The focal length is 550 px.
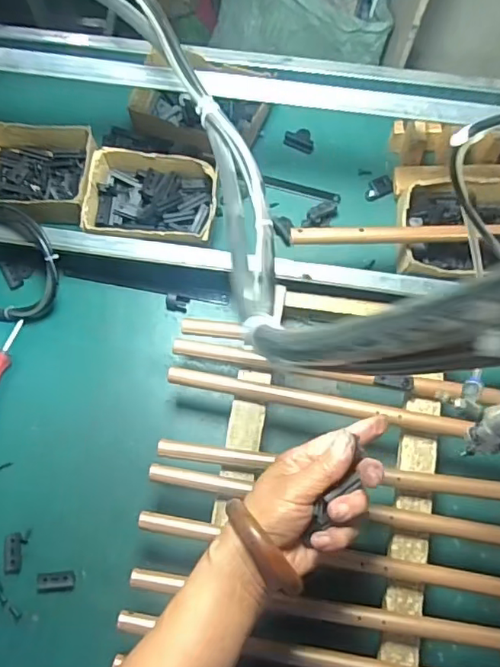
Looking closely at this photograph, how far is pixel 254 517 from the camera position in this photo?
387 millimetres

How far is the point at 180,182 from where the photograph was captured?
2.040ft

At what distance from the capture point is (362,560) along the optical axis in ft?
1.56

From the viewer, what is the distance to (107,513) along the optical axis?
55.9 cm

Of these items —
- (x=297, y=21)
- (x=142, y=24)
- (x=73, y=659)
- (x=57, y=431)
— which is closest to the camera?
(x=142, y=24)

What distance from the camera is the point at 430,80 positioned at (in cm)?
67.2

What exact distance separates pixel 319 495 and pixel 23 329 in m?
0.39

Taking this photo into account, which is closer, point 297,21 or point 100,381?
point 100,381

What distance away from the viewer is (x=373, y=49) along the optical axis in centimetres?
85.0

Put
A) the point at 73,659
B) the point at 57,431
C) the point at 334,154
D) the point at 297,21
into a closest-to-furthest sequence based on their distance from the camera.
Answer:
the point at 73,659, the point at 57,431, the point at 334,154, the point at 297,21

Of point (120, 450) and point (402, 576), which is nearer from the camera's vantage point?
point (402, 576)

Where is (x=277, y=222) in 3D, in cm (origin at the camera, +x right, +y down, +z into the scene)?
(3.0, -12.5, 62.7)

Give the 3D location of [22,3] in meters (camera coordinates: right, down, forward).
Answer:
(-0.422, -0.611, 1.028)

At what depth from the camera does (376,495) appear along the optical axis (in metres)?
0.52

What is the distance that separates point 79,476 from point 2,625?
15.6 cm

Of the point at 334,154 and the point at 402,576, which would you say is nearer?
the point at 402,576

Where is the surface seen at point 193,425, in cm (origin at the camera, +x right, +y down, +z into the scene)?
(-6.0, 9.9, 58.7)

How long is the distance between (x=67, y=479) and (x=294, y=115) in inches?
19.43

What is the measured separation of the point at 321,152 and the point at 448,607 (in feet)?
1.66

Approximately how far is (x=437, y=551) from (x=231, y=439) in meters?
0.23

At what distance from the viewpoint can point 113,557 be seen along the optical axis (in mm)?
543

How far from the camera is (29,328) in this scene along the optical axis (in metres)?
0.61

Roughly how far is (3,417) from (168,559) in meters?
0.23
